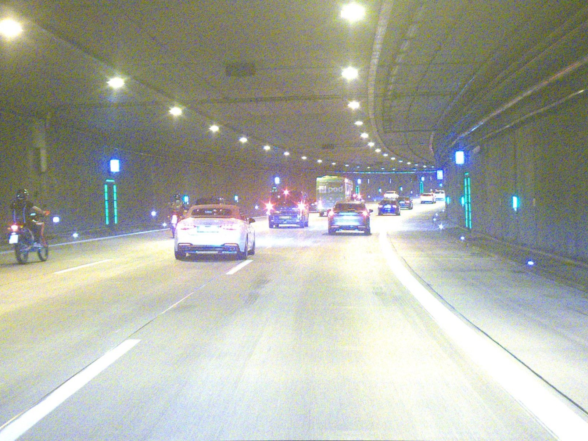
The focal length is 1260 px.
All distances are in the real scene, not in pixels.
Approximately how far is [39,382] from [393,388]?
2866 millimetres

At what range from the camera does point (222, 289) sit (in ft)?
69.0

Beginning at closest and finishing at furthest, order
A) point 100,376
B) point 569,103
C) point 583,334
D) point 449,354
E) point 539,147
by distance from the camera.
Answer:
point 100,376
point 449,354
point 583,334
point 569,103
point 539,147

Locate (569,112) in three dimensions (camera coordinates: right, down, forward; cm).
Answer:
(629, -246, 2870)

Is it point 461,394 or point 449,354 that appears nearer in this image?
point 461,394

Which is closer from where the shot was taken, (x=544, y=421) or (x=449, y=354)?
(x=544, y=421)

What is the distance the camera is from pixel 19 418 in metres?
8.66

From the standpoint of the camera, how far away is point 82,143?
166 feet

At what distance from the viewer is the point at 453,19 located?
84.7ft

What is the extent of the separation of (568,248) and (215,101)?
1942 centimetres

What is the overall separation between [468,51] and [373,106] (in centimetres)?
1778

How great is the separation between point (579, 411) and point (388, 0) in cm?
1500

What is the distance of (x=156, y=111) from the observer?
162ft

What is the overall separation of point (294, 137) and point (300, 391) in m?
65.2

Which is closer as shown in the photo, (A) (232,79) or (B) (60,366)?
(B) (60,366)

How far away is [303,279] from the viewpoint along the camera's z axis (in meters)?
23.5

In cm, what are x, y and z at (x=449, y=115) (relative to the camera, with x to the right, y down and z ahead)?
(705, -474, 5705)

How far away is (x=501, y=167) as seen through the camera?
44.0m

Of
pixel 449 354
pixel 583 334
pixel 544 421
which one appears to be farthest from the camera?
pixel 583 334

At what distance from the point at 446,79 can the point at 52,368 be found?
97.0 ft

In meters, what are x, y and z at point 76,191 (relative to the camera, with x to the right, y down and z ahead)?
(-8.50, -1.12, 49.31)

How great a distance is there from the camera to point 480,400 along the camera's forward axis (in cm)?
962

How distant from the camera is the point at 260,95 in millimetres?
43244
